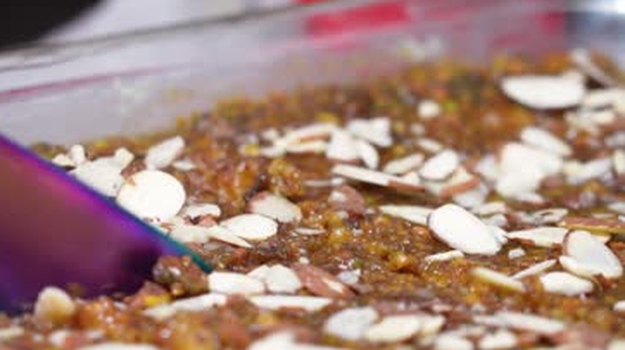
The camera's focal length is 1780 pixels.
I want to know how far the almond flake at (372, 176) is from the camera. Use cm. Use a full sentence. -> The camera's distance to the almond flake at (372, 176) comes out to 41.9 cm.
How long is it, the almond flake at (372, 176) (cm)? Use a full sentence. -> The span of the almond flake at (372, 176) along its longest direction is 2.0 cm.
